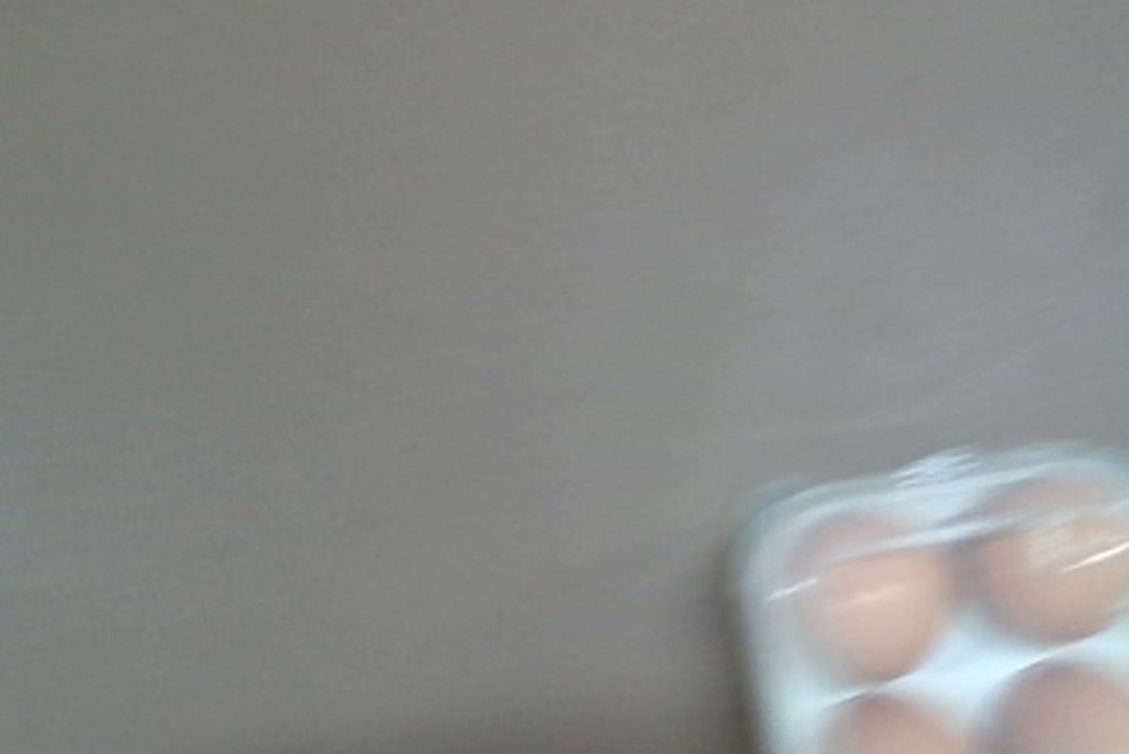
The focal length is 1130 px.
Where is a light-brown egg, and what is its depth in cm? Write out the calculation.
Position in the image: (1060, 572)
Edges: (1043, 481), (1078, 640)
Apparent size = sqrt((1078 - 1043)**2 + (640 - 481)**2) = 163 px
Real size ~ 3.7 cm
Depth = focal length * real size / apparent size = 1130 * 3.7 / 163 = 25.7 cm
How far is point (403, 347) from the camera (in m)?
0.309
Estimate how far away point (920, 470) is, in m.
0.307
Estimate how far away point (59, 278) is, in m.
0.309
